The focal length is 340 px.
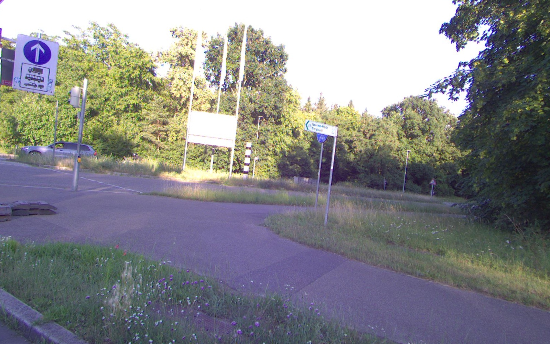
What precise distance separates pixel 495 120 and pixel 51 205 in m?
11.0

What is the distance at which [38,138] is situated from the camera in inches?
1503

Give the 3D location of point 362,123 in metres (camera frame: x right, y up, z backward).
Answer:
(17.20, 9.16, -66.92)

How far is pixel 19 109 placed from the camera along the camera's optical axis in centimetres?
3751

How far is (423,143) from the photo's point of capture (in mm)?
72708

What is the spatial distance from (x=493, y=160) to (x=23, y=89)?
33.9 feet

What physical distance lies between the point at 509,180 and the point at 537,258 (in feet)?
14.4

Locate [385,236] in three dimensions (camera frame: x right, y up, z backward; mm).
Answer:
(2352, -1317, -7192)

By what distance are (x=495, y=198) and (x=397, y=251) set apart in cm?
667

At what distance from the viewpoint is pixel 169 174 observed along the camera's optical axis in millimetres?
21610

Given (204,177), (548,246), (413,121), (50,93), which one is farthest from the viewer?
(413,121)

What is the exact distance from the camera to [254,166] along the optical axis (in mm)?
47586

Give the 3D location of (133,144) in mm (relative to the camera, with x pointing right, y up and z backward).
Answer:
(-17240, 3178, -41319)

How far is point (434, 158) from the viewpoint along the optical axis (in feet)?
233

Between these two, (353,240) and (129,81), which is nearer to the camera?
(353,240)

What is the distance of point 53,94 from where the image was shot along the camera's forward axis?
20.0 feet

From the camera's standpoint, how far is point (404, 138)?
72.1 metres

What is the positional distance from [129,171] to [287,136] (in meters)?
36.4

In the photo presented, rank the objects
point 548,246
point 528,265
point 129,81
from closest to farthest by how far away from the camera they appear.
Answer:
point 528,265, point 548,246, point 129,81

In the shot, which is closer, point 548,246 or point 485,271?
point 485,271

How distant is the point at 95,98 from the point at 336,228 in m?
41.7

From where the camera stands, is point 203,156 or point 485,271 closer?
point 485,271

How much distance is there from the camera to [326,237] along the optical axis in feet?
23.9
